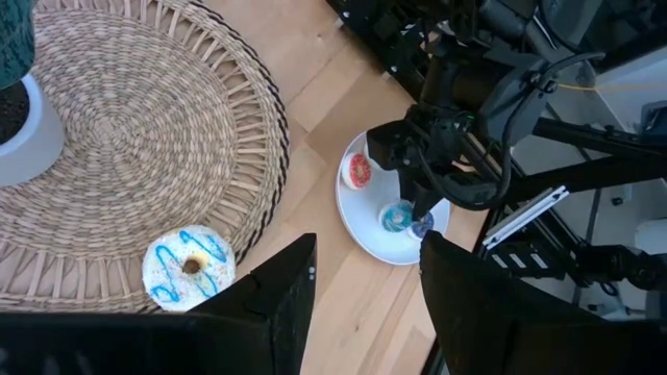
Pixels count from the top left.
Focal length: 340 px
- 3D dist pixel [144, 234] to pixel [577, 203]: 286.9 cm
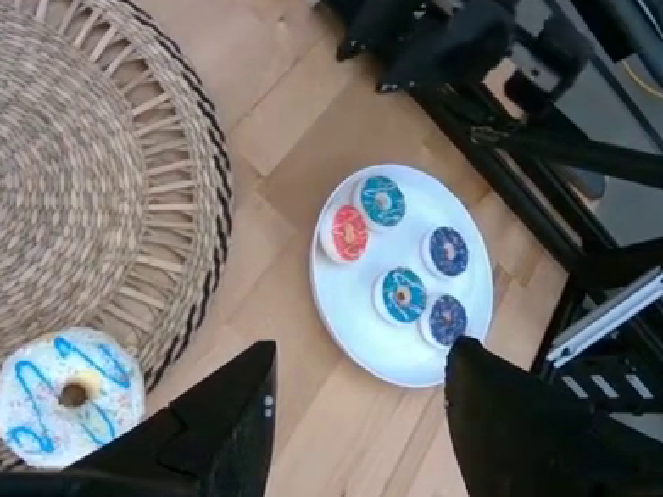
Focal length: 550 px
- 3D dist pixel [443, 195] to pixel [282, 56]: 19.4 cm
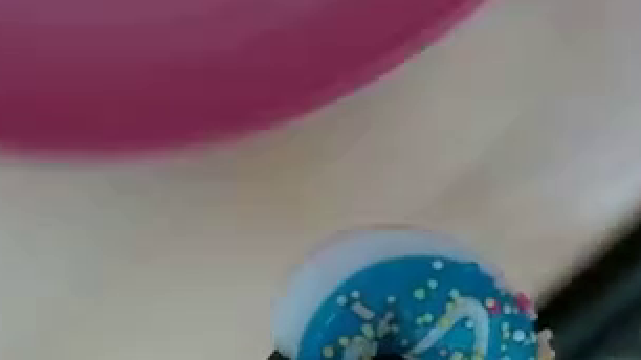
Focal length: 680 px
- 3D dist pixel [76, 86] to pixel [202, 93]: 2.1 cm
